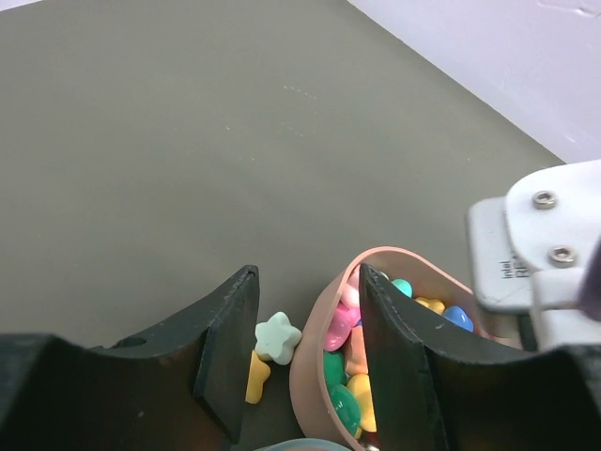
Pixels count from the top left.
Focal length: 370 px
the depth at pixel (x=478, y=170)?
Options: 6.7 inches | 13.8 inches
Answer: 13.8 inches
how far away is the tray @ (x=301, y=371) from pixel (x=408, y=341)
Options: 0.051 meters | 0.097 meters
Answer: 0.097 meters
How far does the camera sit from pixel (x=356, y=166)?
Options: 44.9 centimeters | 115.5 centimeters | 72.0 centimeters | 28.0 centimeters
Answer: 28.0 centimeters
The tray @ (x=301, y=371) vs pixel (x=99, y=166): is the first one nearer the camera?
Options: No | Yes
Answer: Yes
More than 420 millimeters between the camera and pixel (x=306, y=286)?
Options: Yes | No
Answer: No
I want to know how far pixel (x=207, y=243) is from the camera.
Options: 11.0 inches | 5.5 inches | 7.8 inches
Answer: 7.8 inches
